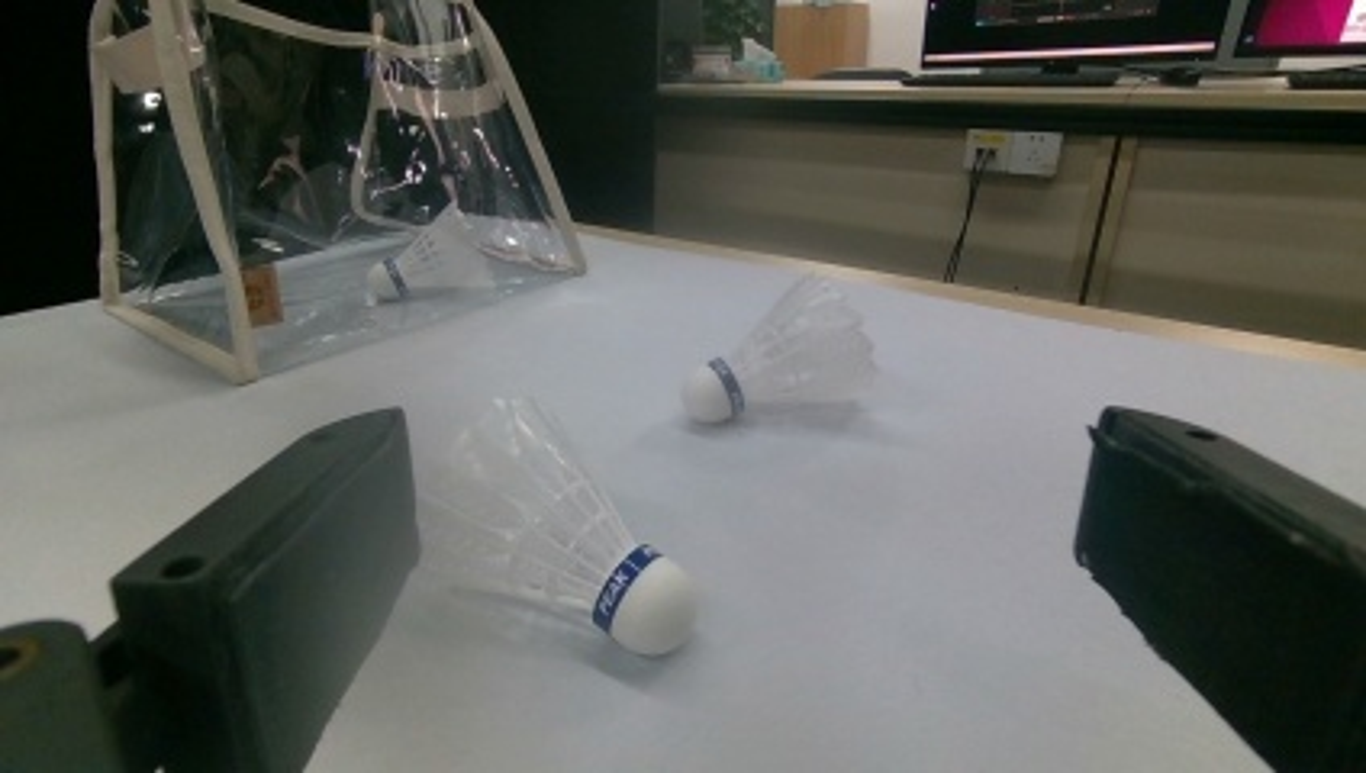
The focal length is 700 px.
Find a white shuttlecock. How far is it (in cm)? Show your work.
Location: (800, 362)
Edges: (734, 418), (855, 312)
Apparent size = sqrt((855 - 734)^2 + (418 - 312)^2) = 161 px
True size: about 7.0 cm
Depth = focal length * true size / apparent size = 700 * 7.0 / 161 = 30.4 cm
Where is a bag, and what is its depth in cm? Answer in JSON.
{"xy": [333, 207], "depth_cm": 42.2}
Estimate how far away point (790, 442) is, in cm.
29.6
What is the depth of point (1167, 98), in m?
1.110
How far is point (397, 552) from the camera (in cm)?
8.3
